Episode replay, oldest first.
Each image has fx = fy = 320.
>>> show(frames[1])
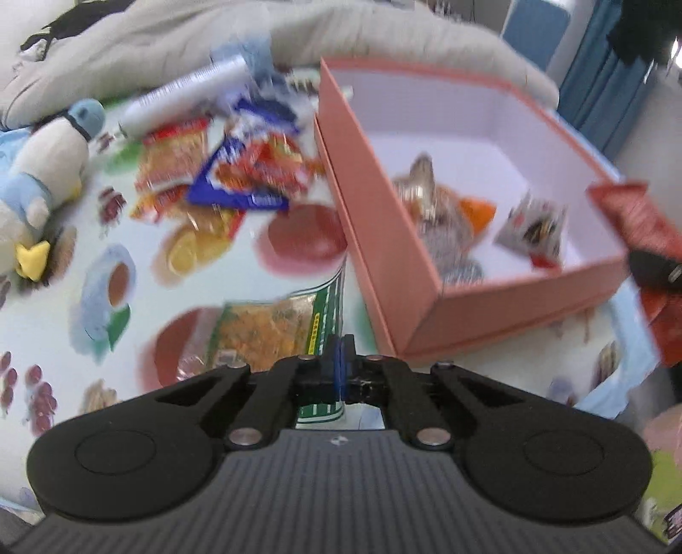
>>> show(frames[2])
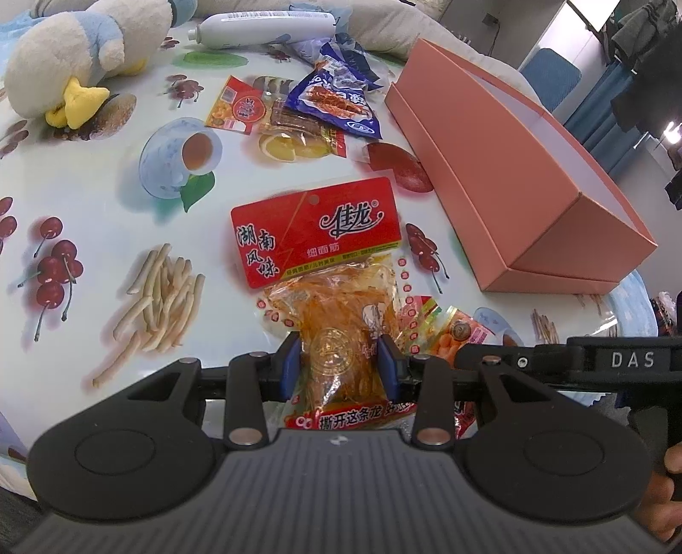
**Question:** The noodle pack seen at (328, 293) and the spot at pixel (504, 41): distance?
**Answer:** Around 222.8 centimeters.

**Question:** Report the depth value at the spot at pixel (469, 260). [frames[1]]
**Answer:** It's roughly 26.9 centimeters from the lens.

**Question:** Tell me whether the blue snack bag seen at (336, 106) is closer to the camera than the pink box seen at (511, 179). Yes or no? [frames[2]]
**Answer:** no

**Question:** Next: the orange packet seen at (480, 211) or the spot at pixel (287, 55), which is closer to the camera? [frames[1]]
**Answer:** The closer one is the orange packet seen at (480, 211).

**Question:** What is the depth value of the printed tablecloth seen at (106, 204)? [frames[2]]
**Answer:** It's about 16.9 centimeters away.

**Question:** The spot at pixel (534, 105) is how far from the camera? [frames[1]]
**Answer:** I'd say 36.2 centimeters.

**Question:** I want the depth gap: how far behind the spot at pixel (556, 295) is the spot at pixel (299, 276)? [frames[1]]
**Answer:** It's 9.1 centimeters farther away.

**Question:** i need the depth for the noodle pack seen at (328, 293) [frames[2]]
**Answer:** Somewhere near 16.8 centimeters.

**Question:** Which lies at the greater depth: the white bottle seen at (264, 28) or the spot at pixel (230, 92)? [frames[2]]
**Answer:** The white bottle seen at (264, 28) is further away.

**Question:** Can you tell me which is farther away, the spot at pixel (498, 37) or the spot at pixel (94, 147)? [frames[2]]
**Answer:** The spot at pixel (498, 37).

